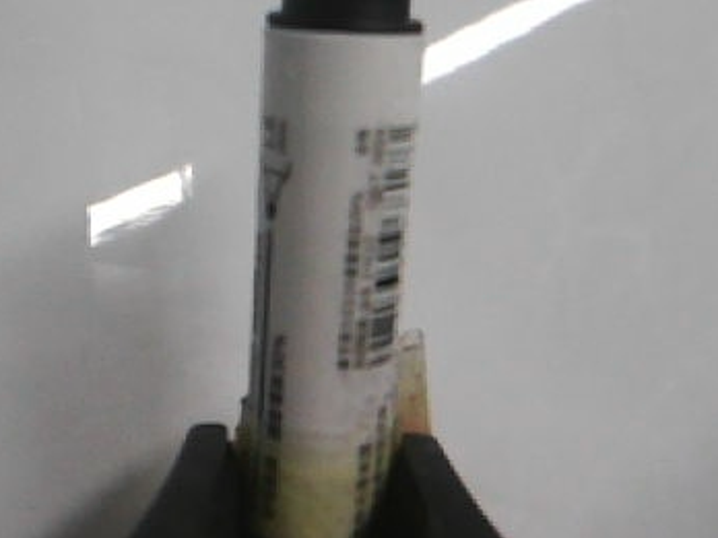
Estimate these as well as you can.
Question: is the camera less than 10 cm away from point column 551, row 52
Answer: No

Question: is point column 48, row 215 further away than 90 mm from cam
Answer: Yes

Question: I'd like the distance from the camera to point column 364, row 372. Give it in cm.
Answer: About 11.1 cm

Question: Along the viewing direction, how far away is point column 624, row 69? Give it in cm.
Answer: About 20.5 cm

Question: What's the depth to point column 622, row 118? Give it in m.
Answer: About 0.207 m

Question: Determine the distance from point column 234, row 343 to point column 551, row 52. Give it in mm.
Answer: About 84 mm

